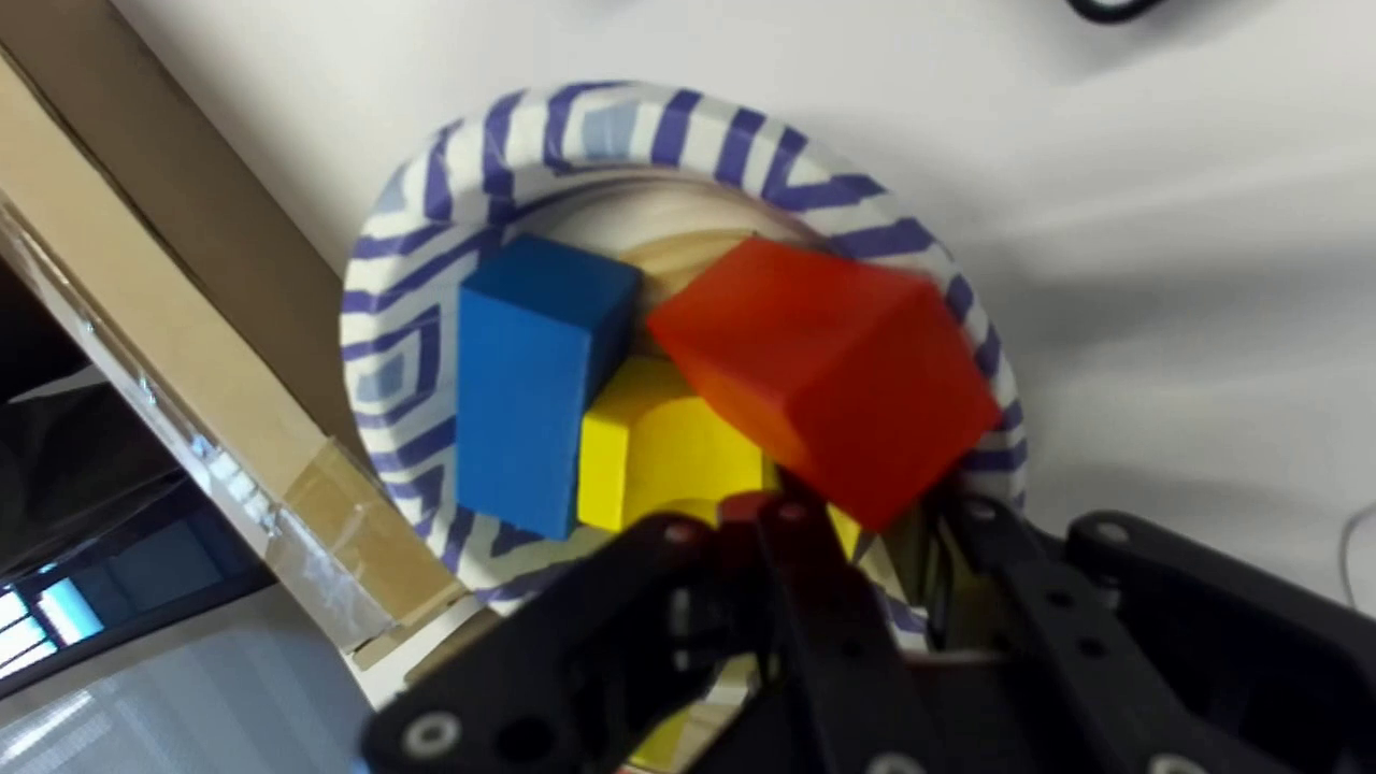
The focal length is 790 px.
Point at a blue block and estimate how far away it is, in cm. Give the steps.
Position in the image: (521, 404)
Opposite edges: (484, 514), (568, 246)
Apparent size = √((568 − 484)² + (514 − 246)²) = 281 px
Physical size ≈ 5.9 cm
Depth = focal length × physical size ÷ apparent size = 790 × 5.9 ÷ 281 = 16.6 cm
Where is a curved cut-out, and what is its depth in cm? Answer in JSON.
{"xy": [689, 457], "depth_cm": 15.2}
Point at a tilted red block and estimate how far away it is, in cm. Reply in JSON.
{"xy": [892, 398], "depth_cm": 11.6}
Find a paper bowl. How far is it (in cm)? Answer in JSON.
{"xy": [601, 129], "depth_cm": 11.3}
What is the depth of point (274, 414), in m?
0.224
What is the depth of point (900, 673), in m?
0.084
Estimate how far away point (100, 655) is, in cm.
60.9
